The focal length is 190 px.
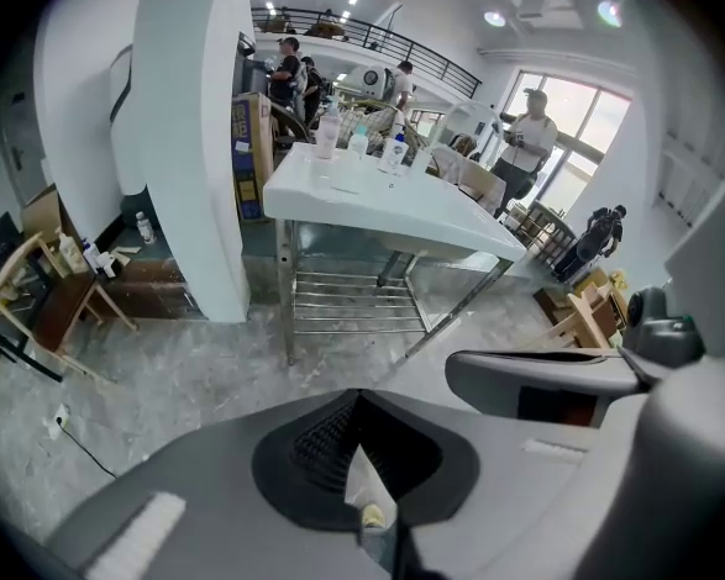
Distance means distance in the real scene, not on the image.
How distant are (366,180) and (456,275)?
1137mm

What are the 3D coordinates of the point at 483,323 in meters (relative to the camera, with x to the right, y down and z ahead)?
(1.110, 0.303, 1.537)

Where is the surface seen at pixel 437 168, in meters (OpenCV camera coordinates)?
(0.596, -0.963, 1.288)

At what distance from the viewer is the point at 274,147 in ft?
4.285

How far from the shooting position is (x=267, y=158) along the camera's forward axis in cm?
93.3

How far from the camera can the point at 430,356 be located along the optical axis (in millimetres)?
1147

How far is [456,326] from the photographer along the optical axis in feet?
4.600

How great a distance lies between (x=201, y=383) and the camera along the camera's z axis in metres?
0.655

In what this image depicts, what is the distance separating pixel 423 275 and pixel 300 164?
109.9 cm

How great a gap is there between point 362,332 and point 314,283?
15.90 inches

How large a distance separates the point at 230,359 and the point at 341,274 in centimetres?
76.4

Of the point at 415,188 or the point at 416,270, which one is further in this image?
the point at 416,270

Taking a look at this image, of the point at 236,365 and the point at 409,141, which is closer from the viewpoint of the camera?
the point at 236,365

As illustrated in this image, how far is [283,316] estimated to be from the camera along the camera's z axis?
0.531m

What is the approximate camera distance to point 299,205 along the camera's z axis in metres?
0.287

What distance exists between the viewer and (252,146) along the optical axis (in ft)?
2.325

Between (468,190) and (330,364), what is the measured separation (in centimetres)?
204.1

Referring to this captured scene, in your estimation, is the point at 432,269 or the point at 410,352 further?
the point at 432,269

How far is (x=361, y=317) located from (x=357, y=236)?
52.8 cm

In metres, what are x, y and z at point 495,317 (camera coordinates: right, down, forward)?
(1.345, 0.270, 1.658)

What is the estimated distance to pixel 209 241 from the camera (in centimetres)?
54.4

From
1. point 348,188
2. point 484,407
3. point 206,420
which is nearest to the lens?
point 484,407

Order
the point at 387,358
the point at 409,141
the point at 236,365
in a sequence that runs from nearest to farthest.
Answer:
the point at 236,365 → the point at 387,358 → the point at 409,141
